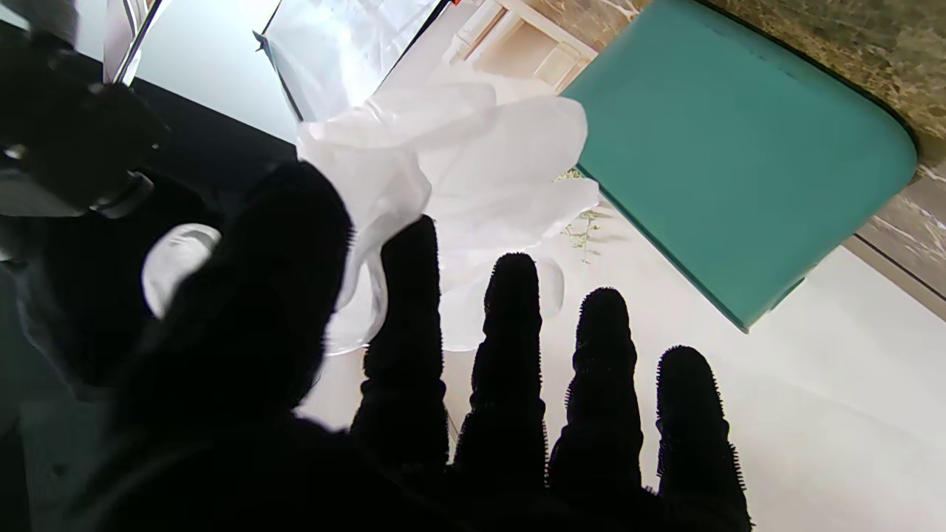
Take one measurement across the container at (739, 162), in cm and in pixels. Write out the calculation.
Real span ~ 22.2 cm
Opposite edges: (625, 30), (839, 243)
Span in pixels = sqrt((839 - 625)**2 + (243 - 30)**2) = 302 px
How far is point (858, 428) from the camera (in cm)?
44.8
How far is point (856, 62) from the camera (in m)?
0.225
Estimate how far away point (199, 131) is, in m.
2.804
